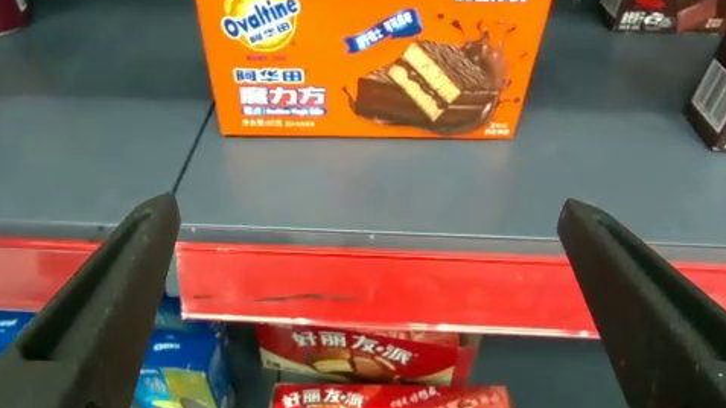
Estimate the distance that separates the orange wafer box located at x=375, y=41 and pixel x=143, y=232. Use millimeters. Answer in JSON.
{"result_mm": 191}
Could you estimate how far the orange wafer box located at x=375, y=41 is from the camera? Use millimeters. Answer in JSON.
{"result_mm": 261}
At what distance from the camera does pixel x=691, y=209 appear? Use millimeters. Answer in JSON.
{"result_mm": 257}
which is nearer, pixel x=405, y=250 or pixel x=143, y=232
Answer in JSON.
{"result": "pixel x=143, y=232"}
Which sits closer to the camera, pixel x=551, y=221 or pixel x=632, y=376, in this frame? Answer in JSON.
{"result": "pixel x=632, y=376"}
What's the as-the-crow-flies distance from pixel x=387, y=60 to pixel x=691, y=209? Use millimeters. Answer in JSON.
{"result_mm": 171}
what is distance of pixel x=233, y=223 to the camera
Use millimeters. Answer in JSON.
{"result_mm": 244}
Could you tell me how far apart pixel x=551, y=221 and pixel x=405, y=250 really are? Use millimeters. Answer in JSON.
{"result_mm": 74}
